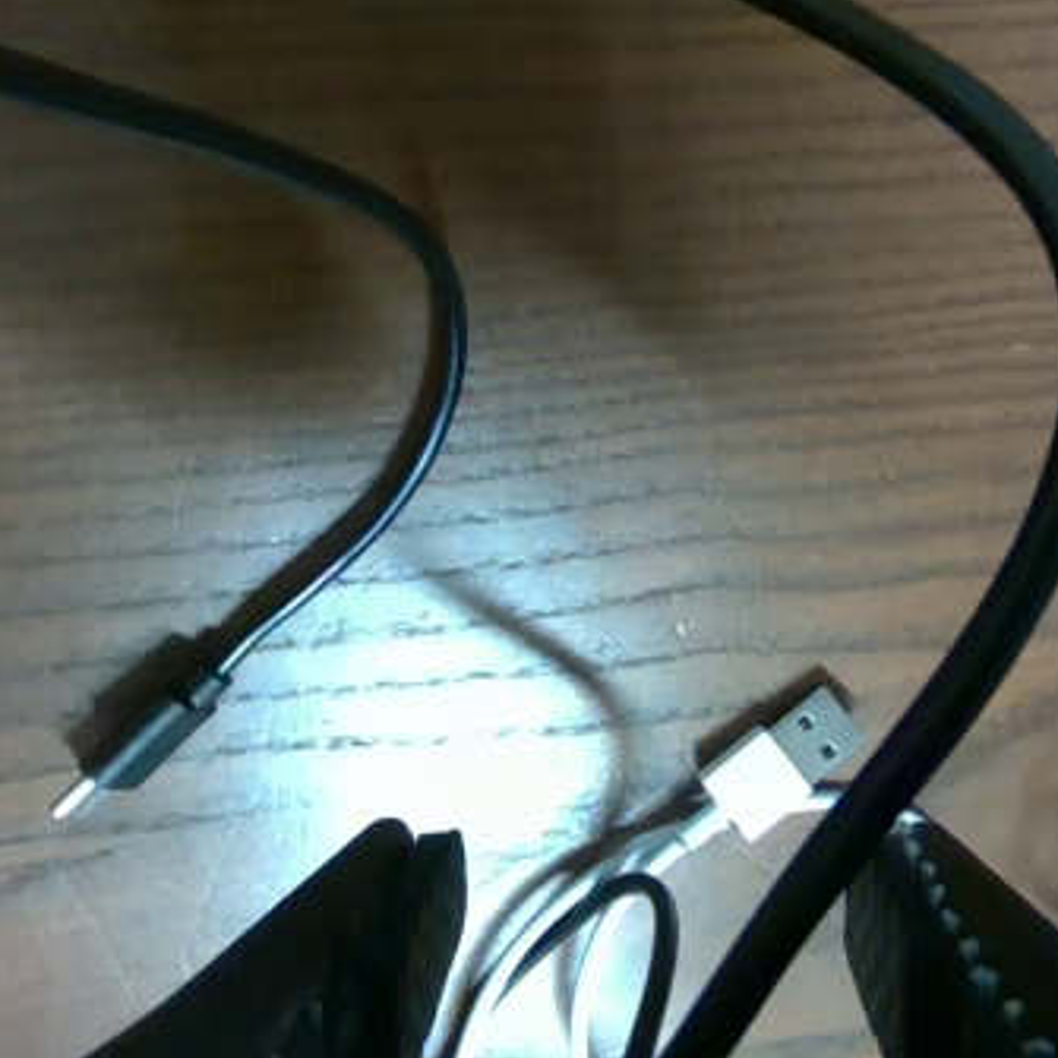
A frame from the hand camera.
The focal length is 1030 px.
I'd like to know the width of the black plug at x=156, y=702. Give it in millimetres.
Answer: 13 mm
Okay, and how long is the black plug at x=156, y=702, in millimetres?
Answer: 34 mm
What's the range from the camera to the black plug at x=156, y=702, in millimetres?
Answer: 144 mm
